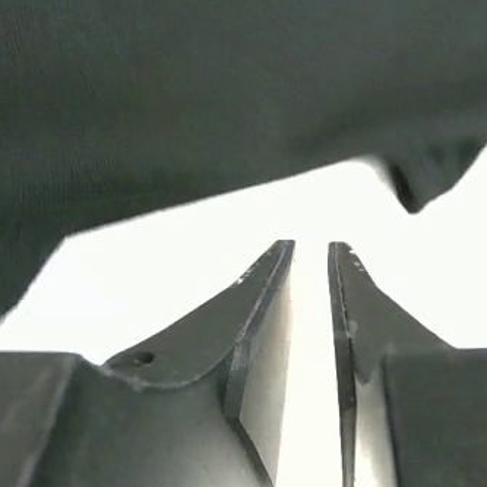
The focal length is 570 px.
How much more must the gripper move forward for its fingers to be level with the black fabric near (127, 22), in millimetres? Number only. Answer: 46
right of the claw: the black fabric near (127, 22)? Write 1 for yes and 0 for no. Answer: 0
